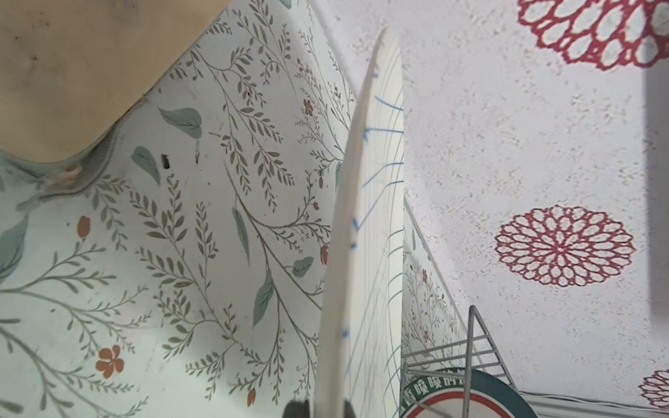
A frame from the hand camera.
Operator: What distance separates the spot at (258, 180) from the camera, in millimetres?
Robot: Somewhere near 297 mm.
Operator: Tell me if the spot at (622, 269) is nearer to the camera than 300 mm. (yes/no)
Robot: No.
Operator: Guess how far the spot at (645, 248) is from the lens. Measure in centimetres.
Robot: I'd estimate 54.6 cm.
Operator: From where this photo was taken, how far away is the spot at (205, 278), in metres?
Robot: 0.247 m from the camera.
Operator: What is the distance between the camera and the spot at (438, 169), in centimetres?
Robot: About 55.5 cm.
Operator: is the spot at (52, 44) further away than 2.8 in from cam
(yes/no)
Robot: Yes.
